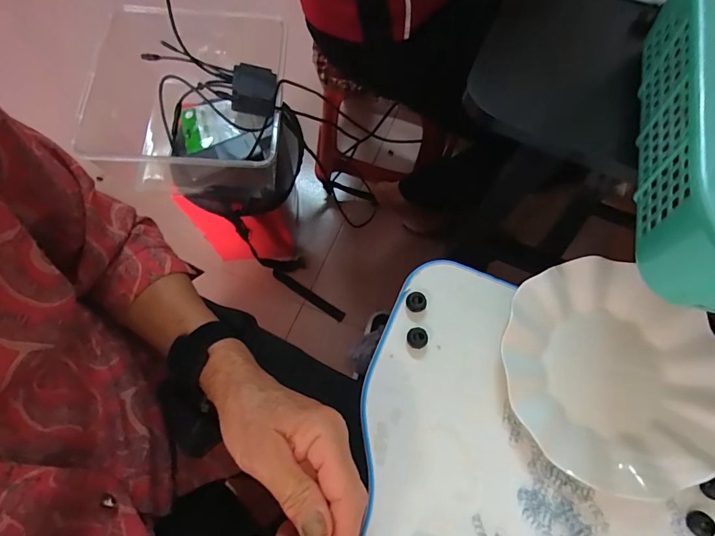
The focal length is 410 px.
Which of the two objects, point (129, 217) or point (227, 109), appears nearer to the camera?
point (129, 217)

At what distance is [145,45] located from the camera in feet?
2.45

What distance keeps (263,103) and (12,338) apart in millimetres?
642

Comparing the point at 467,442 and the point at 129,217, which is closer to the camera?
the point at 467,442

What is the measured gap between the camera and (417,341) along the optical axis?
34.4 centimetres

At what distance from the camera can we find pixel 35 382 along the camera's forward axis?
0.943 feet

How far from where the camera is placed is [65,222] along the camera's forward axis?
0.30 meters

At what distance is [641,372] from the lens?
1.134 ft

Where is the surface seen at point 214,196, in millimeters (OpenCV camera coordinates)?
(-258, -129, 729)

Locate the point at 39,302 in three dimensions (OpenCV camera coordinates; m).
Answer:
(-0.201, 0.022, 0.257)

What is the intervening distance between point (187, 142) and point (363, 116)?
0.35m

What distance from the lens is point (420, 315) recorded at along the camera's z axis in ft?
1.18

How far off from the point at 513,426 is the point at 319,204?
909mm

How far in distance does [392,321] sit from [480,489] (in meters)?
0.15

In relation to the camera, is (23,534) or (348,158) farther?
(348,158)

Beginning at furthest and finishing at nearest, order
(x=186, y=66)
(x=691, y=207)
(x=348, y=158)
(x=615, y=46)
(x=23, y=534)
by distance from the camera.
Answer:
(x=348, y=158)
(x=186, y=66)
(x=615, y=46)
(x=23, y=534)
(x=691, y=207)

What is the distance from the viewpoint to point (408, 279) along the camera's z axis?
0.37 meters

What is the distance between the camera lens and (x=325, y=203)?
114.7 cm

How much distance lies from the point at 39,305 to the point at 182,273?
116 millimetres

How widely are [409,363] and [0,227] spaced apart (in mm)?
291

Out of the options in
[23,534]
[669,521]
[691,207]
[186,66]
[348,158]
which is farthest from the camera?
[348,158]

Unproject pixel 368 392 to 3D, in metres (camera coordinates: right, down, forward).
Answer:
(0.009, 0.105, 0.340)

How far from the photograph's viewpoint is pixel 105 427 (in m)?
0.32
